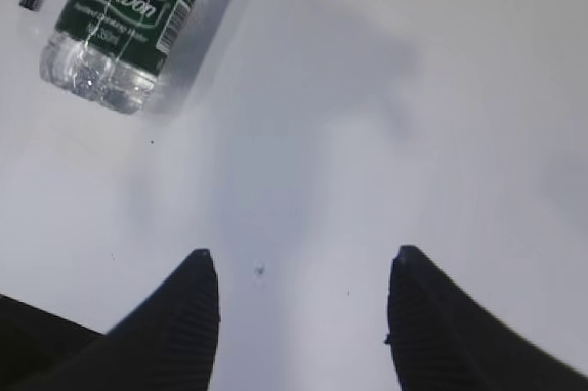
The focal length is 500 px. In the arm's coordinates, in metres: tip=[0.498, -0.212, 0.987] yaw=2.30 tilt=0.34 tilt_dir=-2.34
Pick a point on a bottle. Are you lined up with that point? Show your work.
Bottle: pixel (123, 13)
Spot straight below the gripper: (301, 169)
Offset right in the image ≈ -0.093 m
Offset up in the image ≈ 0.088 m
Image right, in the arm's axes = (cos(yaw), sin(yaw)) = (cos(2.30), sin(2.30)) = (-0.666, 0.746)
Image up, in the arm's axes = (-sin(yaw), cos(yaw)) = (-0.746, -0.666)
Move = offset right × image right + offset up × image up = -0.093 × (-0.666, 0.746) + 0.088 × (-0.746, -0.666) = (-0.004, -0.128) m
Goal = tip + move = (0.498, -0.212) + (-0.004, -0.128) = (0.494, -0.340) m
Length of the move = √((-0.004)² + (-0.128)²) = 0.128 m
Lined up (within 0.02 m)? 0.128 ≥ 0.02, so no
